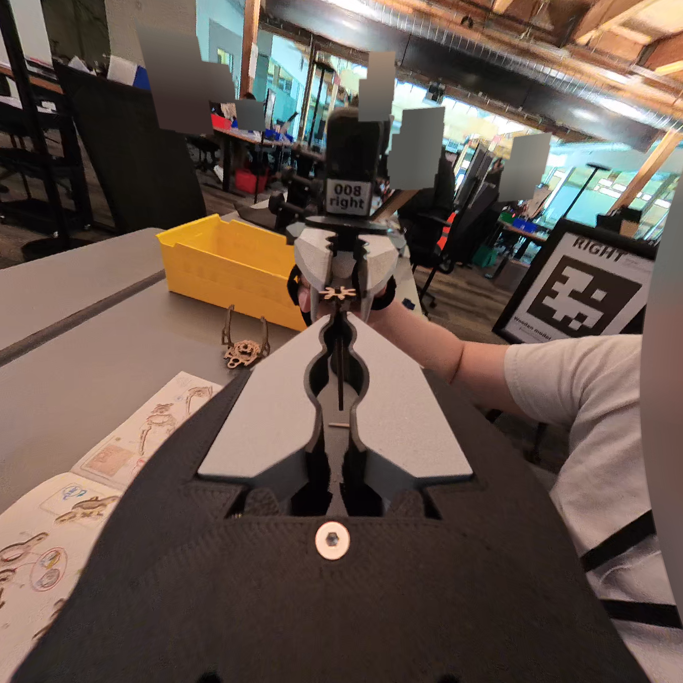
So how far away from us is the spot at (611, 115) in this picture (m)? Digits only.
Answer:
4.743
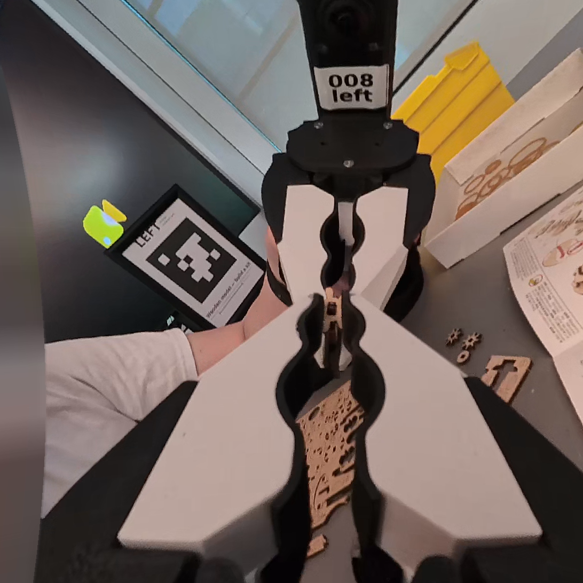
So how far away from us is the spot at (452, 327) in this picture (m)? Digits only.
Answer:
0.316
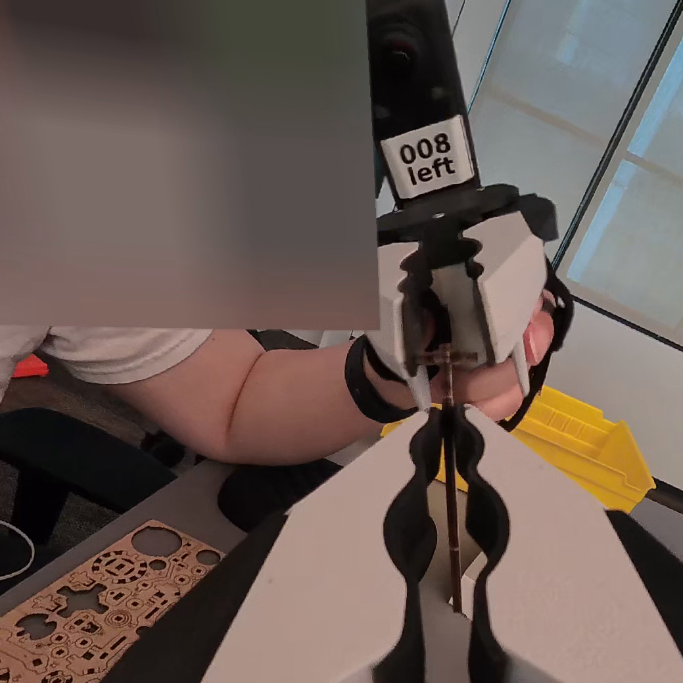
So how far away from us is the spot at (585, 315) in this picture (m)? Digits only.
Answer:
2.715
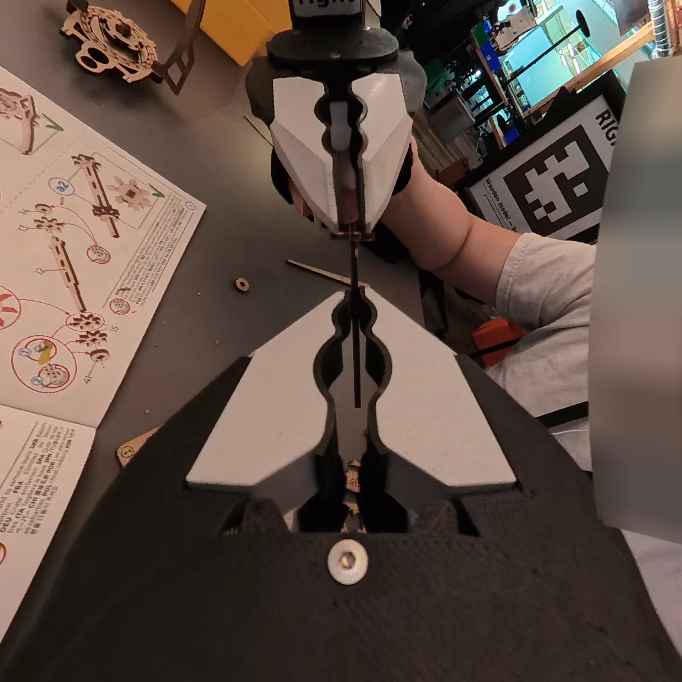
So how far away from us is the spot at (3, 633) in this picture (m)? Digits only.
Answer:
0.113
